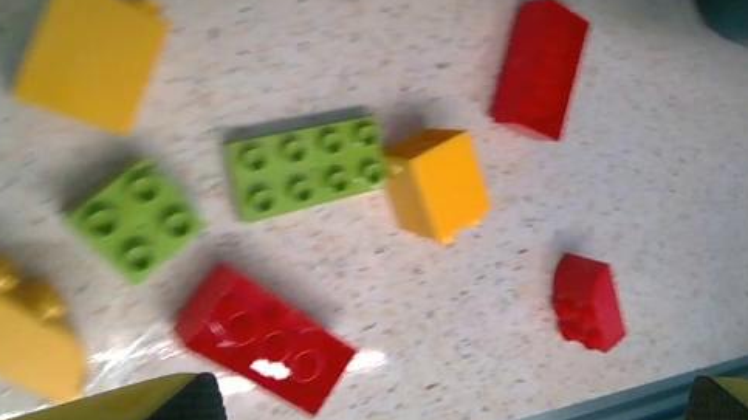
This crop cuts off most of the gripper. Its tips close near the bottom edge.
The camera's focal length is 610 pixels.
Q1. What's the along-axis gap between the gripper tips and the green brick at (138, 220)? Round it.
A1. Roughly 10 cm.

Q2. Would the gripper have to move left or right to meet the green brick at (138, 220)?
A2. Should be left.

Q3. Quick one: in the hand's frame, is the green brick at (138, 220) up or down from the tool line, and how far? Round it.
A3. Go 3 cm down.

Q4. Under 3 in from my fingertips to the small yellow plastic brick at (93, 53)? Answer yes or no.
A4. No.

